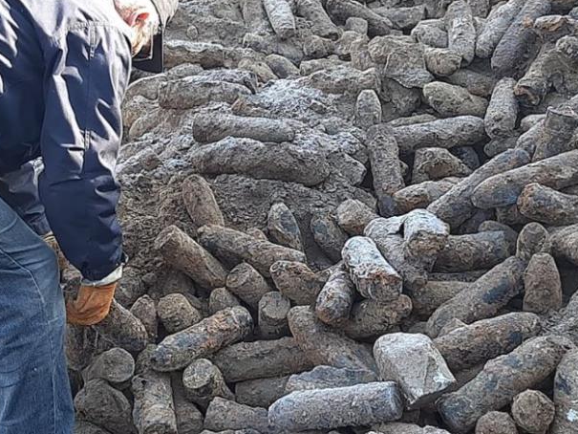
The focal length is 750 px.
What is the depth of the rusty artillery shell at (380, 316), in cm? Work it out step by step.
Opposite edges: (340, 326), (409, 315)
Actual size ≈ 35.0 cm
Size in the image = √((409 − 340)² + (326 − 315)²) = 70 px
Distance from the camera = focal length × actual size ÷ size in the image = 750 × 35.0 ÷ 70 = 375.0 cm
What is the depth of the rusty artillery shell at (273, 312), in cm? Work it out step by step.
Opposite edges: (272, 290), (272, 339)
Actual size ≈ 25.8 cm
Size in the image = 339 − 290 = 49 px
Distance from the camera = focal length × actual size ÷ size in the image = 750 × 25.8 ÷ 49 = 394.9 cm
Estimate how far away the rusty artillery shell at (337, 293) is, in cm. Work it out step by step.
Opposite edges: (343, 266), (323, 322)
Actual size ≈ 29.1 cm
Size in the image = √((343 − 323)² + (322 − 266)²) = 59 px
Distance from the camera = focal length × actual size ÷ size in the image = 750 × 29.1 ÷ 59 = 369.9 cm
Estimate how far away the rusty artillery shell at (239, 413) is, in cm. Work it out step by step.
Opposite edges: (205, 414), (267, 418)
Actual size ≈ 28.5 cm
Size in the image = √((267 − 205)² + (418 − 414)²) = 62 px
Distance from the camera = focal length × actual size ÷ size in the image = 750 × 28.5 ÷ 62 = 344.8 cm
